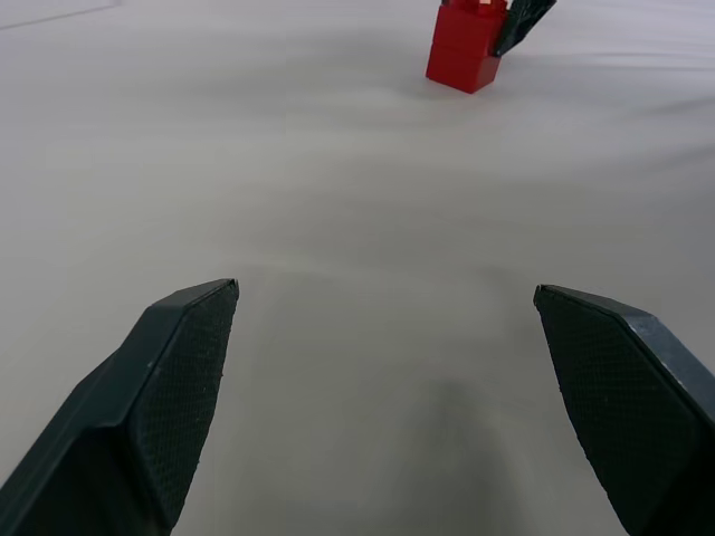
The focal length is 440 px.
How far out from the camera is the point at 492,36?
23.2 centimetres

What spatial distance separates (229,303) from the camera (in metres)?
0.095

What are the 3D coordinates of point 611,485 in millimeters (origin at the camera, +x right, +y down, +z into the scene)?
(41, 35, 71)

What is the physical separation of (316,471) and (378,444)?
1.5 cm

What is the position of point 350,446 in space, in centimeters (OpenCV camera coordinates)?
(-0.2, 4.0, 10.0)

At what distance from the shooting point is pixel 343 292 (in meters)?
0.132

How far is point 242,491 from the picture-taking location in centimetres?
8.6

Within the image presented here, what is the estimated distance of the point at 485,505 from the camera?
93 millimetres

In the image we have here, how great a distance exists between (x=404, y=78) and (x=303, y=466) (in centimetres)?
22.9

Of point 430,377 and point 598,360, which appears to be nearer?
point 598,360

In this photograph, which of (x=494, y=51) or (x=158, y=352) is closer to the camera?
(x=158, y=352)

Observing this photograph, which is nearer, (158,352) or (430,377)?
(158,352)

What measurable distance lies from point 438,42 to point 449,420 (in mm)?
218

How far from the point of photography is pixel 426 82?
0.256 meters

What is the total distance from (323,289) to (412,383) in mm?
39

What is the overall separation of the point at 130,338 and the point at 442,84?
0.237 metres

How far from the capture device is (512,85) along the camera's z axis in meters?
0.257

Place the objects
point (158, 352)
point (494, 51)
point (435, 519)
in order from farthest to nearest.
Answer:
1. point (494, 51)
2. point (435, 519)
3. point (158, 352)

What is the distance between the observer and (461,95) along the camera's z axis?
24.5cm

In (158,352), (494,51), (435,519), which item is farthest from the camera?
(494,51)

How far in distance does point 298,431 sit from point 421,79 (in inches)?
8.80

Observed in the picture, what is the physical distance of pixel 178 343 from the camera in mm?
68

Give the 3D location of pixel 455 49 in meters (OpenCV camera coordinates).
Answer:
(0.054, -0.122, 0.244)
